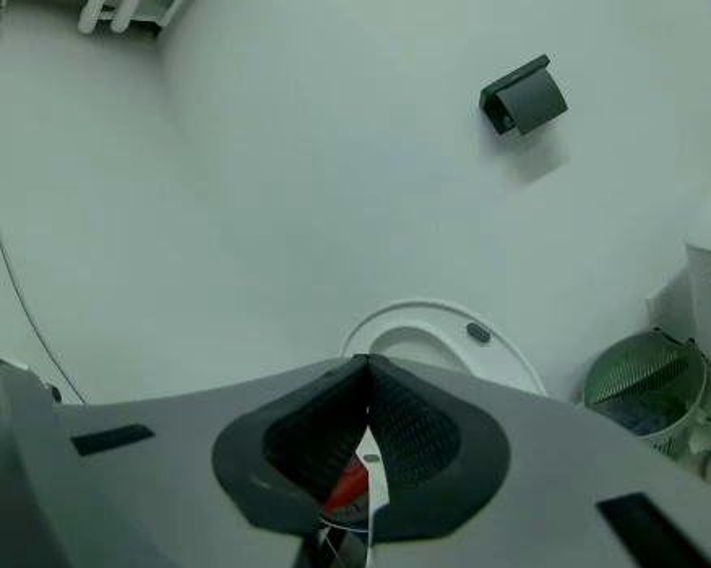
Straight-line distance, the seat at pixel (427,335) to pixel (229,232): 902 millimetres.
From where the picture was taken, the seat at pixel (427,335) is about 409 millimetres away.
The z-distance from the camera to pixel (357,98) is 585 millimetres.
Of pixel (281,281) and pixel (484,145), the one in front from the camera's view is pixel (484,145).
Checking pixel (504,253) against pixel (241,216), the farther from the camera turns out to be pixel (241,216).
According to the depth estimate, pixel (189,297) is 782 millimetres from the camera.
